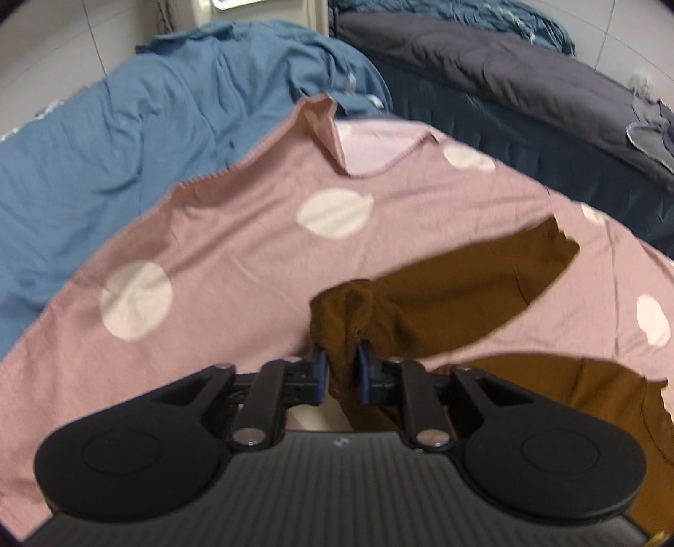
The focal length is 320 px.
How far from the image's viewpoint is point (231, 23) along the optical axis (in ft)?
1.152

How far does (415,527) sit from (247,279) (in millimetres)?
231

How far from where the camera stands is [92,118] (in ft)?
0.805

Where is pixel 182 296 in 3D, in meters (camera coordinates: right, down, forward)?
(-0.128, 0.022, 0.239)

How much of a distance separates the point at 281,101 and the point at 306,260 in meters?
0.225

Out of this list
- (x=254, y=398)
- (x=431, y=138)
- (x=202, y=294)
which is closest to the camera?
(x=254, y=398)

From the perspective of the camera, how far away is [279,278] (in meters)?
0.250

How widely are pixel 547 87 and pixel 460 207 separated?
60.8 cm

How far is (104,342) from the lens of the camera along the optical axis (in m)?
0.202

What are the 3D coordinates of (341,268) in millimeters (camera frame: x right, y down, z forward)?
(3, -1, 256)

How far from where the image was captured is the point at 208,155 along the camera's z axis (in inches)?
12.44

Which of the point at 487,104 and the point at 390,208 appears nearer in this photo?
the point at 390,208

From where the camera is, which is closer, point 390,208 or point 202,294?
point 202,294

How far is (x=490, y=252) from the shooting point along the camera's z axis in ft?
0.840

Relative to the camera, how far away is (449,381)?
0.088m

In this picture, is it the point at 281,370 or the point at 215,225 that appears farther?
the point at 215,225

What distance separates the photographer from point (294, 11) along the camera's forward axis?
542 mm

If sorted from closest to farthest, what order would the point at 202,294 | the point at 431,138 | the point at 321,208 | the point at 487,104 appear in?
1. the point at 202,294
2. the point at 321,208
3. the point at 431,138
4. the point at 487,104

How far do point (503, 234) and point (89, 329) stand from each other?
0.390 meters

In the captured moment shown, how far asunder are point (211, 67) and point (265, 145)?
18.5 centimetres

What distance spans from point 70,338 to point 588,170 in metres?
0.958

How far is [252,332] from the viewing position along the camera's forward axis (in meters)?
0.225

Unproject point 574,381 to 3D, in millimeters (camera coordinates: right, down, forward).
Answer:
(181, 85, 179)
